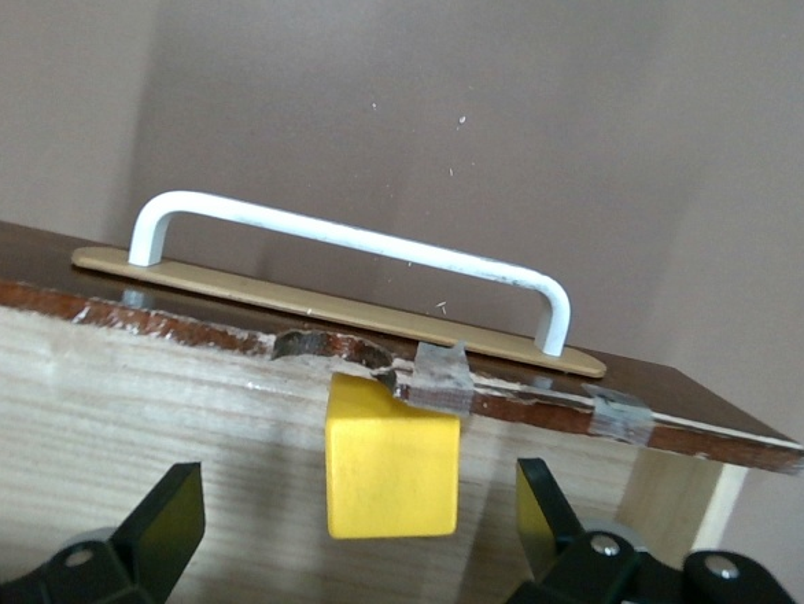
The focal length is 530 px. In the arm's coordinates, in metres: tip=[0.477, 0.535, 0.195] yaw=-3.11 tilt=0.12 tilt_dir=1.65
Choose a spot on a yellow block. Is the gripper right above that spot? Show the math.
Yellow block: pixel (390, 452)
Spot straight below the gripper: (364, 430)
Gap right in the picture ≈ 0.010 m
Gap up in the picture ≈ -0.009 m
Picture right, in the arm's axes = (cos(yaw), sin(yaw)) = (cos(-3.11), sin(-3.11)) = (-1.000, -0.032)
Picture up, in the arm's axes = (-sin(yaw), cos(yaw)) = (0.032, -1.000)
Move = gap right · picture right + gap up · picture up = 0.010 · (-1.000, -0.032) + (-0.009) · (0.032, -1.000) = (-0.010, 0.009) m
New position = tip + move = (0.477, 0.535) + (-0.010, 0.009) = (0.467, 0.544) m
Length of the move = √((-0.010)² + 0.009²) = 0.013 m
Lined up (within 0.02 m)? 0.013 < 0.02, so yes
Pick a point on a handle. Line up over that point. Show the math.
Handle: pixel (150, 229)
Spot straight below the gripper: (364, 430)
Gap right in the picture ≈ -0.075 m
Gap up in the picture ≈ 0.069 m
Picture right, in the arm's axes = (cos(yaw), sin(yaw)) = (cos(-3.11), sin(-3.11)) = (-1.000, -0.032)
Picture up, in the arm's axes = (-sin(yaw), cos(yaw)) = (0.032, -1.000)
Move = gap right · picture right + gap up · picture up = -0.075 · (-1.000, -0.032) + 0.069 · (0.032, -1.000) = (0.077, -0.067) m
New position = tip + move = (0.477, 0.535) + (0.077, -0.067) = (0.554, 0.468) m
Length of the move = √(0.077² + (-0.067)²) = 0.102 m
Lined up already (within 0.02 m)? 0.102 ≥ 0.02, so no
